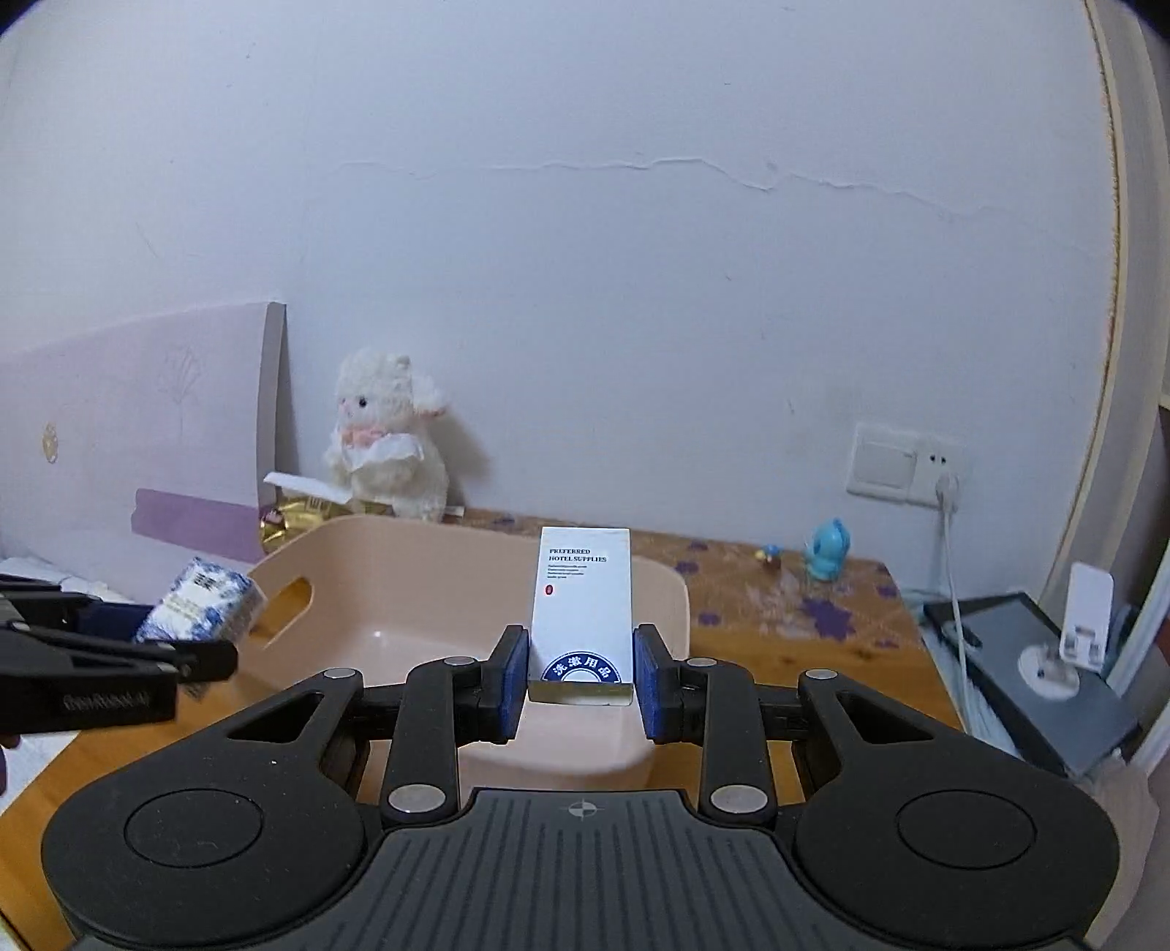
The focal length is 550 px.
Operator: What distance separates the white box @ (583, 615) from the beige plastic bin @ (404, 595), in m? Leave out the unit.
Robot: 0.351
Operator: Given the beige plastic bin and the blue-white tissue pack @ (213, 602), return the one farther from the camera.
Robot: beige plastic bin
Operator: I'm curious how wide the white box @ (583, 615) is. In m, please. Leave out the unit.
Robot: 0.026
